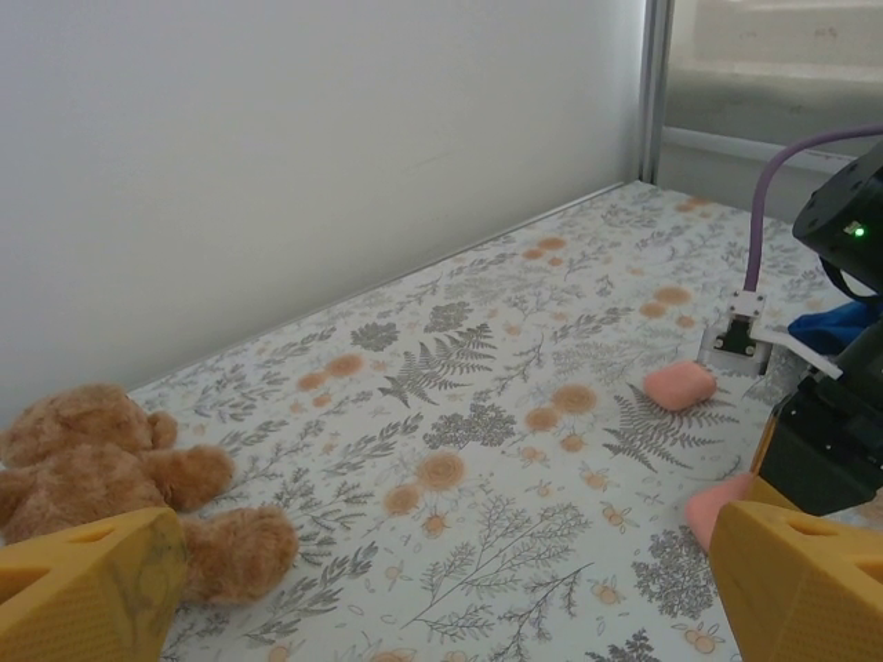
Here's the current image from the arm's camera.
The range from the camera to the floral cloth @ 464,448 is 48.4 cm.
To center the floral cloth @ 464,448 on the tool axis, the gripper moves 2.0 cm right and 23.0 cm down.
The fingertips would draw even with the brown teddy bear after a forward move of 26.5 cm.
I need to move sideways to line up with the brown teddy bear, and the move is 27.7 cm left.
